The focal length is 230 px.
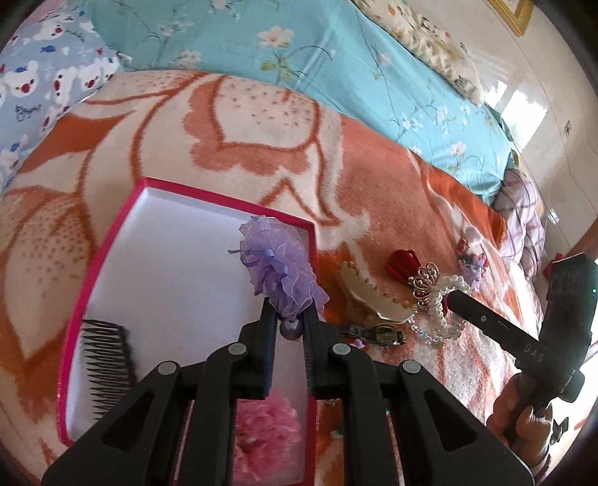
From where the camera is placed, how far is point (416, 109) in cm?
43.3

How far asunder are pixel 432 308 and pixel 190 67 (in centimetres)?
55.3

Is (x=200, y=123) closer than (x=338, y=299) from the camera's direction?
No

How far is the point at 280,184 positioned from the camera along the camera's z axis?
13.11 inches

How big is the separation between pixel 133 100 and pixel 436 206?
0.673 meters

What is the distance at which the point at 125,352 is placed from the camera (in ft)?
0.453

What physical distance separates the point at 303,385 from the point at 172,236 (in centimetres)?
19.8

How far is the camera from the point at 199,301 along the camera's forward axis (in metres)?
0.200

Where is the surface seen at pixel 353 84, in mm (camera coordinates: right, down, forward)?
(138, -338, 387)

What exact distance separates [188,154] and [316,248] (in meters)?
0.223

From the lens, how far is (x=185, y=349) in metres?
0.170

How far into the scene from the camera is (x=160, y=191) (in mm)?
234

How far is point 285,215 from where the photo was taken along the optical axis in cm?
26.6

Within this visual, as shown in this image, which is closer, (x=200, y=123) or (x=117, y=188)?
(x=117, y=188)

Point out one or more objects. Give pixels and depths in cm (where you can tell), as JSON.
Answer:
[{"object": "purple ruffled hair tie", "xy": [275, 267]}, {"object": "watch", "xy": [378, 333], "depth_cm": 24.9}, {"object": "pink-rimmed white box", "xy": [108, 239], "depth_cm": 17.0}, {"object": "black comb", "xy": [107, 368], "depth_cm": 12.0}]

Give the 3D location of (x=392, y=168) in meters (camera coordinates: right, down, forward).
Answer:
(0.233, -0.172, 0.459)

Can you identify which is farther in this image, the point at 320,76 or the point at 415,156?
the point at 415,156

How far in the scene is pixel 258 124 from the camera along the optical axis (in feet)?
1.214
